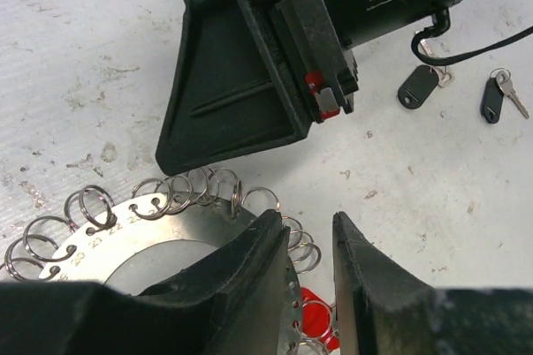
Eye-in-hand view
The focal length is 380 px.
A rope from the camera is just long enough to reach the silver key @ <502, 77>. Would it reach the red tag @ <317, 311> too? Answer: yes
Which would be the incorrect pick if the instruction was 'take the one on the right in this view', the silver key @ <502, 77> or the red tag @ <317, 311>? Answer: the red tag
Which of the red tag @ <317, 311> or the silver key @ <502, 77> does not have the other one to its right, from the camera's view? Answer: the silver key
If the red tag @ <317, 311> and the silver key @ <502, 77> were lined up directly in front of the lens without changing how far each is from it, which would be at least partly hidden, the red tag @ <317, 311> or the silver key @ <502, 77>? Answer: the silver key
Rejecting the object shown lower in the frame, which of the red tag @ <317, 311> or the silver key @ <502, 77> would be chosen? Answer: the silver key
